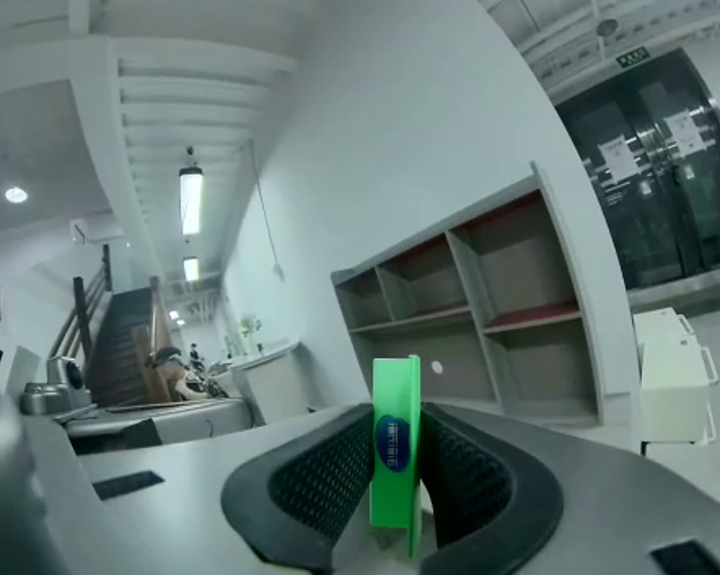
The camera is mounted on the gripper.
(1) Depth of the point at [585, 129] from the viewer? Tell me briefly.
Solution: About 1.66 metres from the camera.
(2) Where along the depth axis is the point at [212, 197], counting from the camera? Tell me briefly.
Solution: Looks like 2.63 metres.
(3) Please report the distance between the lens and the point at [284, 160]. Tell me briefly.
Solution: Somewhere near 1.48 metres.
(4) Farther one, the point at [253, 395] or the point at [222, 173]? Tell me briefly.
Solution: The farther one is the point at [222, 173].
